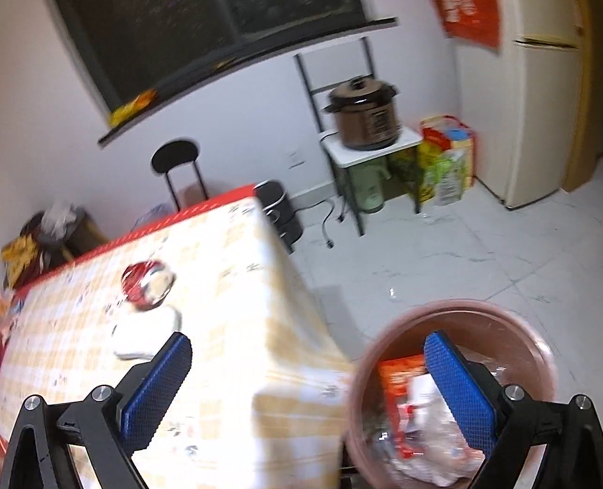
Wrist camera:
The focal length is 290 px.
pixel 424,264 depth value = 118.7 cm
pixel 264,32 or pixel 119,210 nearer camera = Pixel 264,32
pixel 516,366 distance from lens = 27.8 cm
